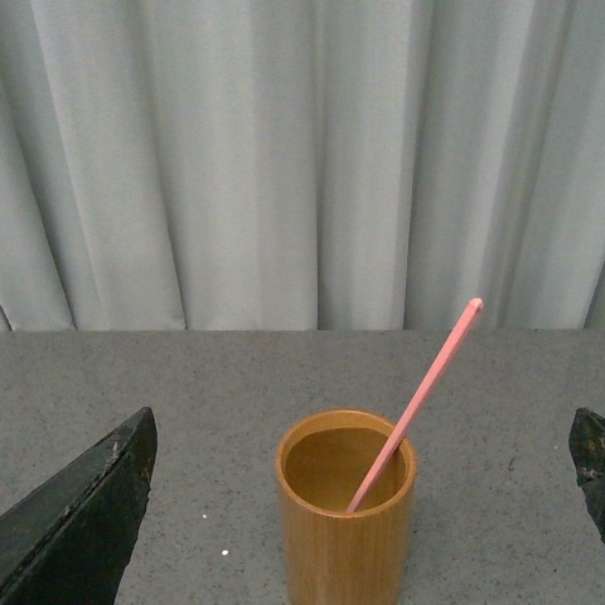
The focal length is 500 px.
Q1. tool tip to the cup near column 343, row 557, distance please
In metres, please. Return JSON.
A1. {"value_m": 0.213}

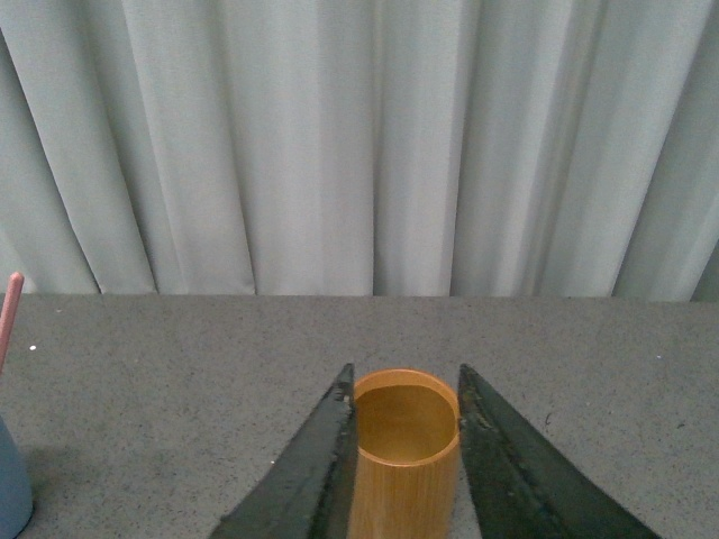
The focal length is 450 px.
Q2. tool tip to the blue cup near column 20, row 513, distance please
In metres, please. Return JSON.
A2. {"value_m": 0.396}

